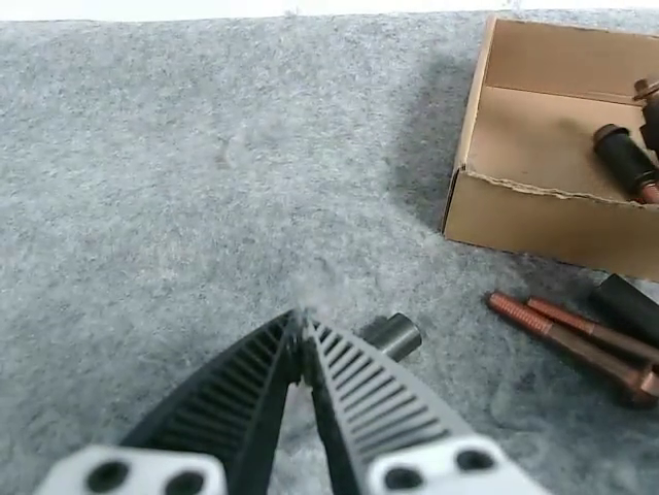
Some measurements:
Question: Pixel 215,71 from pixel 299,475, distance? Answer in m. Answer in a sentence.
Answer: The Euclidean distance from pixel 215,71 to pixel 299,475 measures 0.275 meters.

Question: What depth does the camera see pixel 532,250 at? Answer in m. Answer in a sentence.
Answer: From the viewpoint of this photo, pixel 532,250 is 0.221 meters away.

Question: Quick one: depth of pixel 362,248? Answer in m. Answer in a sentence.
Answer: The range from the camera to pixel 362,248 is 0.232 meters.

Question: For my depth test, please say which of pixel 299,475 and pixel 215,71 is the farther object. Answer in a sentence.
Answer: Seen from the camera, of pixel 299,475 and pixel 215,71 the further one is pixel 215,71.

